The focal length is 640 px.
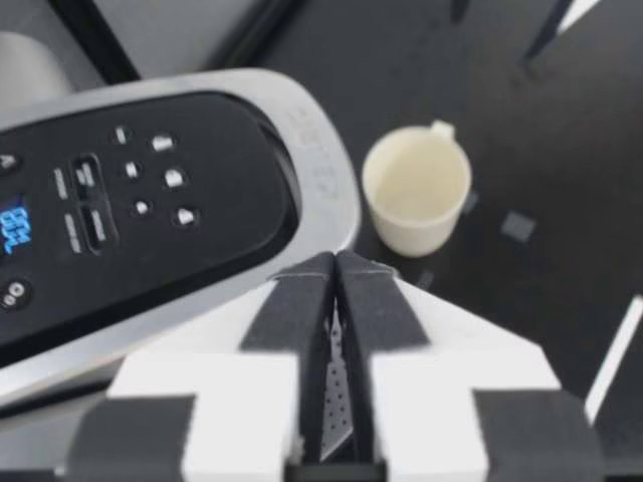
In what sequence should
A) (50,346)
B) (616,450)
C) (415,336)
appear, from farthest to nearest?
1. (616,450)
2. (50,346)
3. (415,336)

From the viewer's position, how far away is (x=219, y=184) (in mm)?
228

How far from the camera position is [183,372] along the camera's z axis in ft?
0.211

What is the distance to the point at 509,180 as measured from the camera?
0.536m

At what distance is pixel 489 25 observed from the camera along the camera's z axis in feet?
1.911

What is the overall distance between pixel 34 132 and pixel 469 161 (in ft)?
1.258

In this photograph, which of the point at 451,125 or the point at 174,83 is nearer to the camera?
the point at 174,83

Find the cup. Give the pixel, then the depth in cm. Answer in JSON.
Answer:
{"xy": [414, 196], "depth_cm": 53.0}

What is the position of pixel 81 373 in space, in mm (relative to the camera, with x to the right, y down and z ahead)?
(-86, 45, 212)

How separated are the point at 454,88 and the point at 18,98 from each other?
39.3cm

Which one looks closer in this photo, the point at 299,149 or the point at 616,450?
the point at 299,149

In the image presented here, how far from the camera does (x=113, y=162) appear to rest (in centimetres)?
22.8

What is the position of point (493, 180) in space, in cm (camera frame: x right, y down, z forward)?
(12.8, -4.8, 53.8)

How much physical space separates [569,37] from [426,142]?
0.205 m

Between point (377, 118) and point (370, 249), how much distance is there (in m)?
0.122

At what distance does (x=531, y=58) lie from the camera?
0.573m

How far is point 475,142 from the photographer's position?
1.809 feet

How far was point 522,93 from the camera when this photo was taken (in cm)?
56.1
